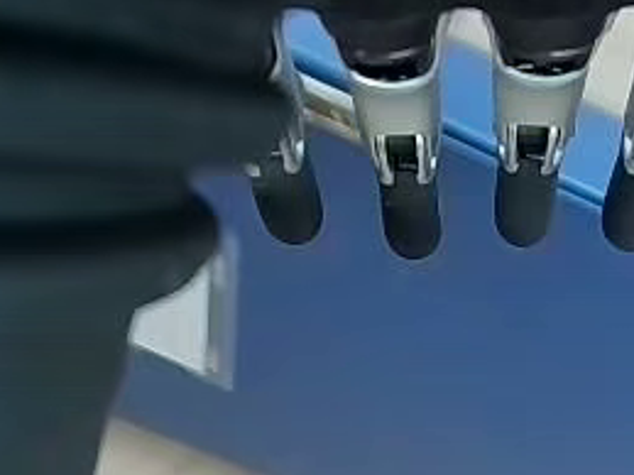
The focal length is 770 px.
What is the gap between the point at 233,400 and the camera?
0.322 metres

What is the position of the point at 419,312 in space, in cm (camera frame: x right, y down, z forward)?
(3.4, 2.5, 25.8)

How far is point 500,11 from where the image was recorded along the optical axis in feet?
0.279

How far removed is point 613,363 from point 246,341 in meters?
0.135

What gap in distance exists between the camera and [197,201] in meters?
0.065

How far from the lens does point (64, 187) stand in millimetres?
54

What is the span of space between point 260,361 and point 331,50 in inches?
5.20

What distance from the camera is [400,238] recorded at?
7.14 inches

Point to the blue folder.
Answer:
[605, 361]

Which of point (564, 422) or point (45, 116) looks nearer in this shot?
point (45, 116)

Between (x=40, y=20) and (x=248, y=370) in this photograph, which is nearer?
(x=40, y=20)

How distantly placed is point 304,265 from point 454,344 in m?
0.057

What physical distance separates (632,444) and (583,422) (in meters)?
0.020

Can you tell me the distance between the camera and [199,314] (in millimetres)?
293

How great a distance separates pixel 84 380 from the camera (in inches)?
2.43

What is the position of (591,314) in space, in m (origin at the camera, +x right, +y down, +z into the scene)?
(0.084, 0.023, 0.235)

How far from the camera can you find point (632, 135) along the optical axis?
0.488 ft
